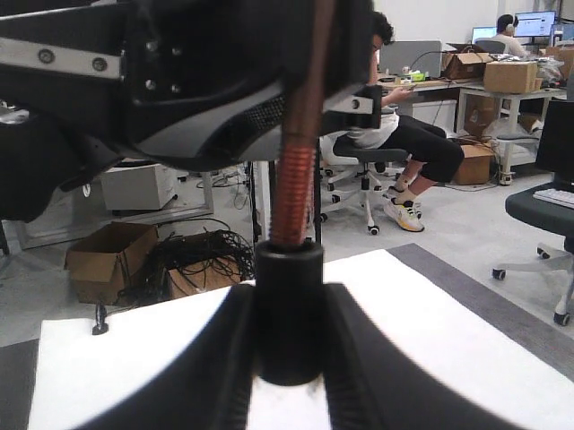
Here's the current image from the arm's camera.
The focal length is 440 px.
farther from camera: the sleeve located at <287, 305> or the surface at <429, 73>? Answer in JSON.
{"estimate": "surface at <429, 73>"}
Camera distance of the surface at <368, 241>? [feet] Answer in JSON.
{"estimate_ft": 8.7}
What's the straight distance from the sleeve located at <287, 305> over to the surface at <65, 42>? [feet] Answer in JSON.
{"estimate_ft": 0.4}
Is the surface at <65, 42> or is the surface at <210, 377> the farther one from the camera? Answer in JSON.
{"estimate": "surface at <65, 42>"}
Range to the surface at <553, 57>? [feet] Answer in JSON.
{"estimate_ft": 11.1}
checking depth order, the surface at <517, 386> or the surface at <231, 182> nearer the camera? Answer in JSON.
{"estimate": "surface at <517, 386>"}
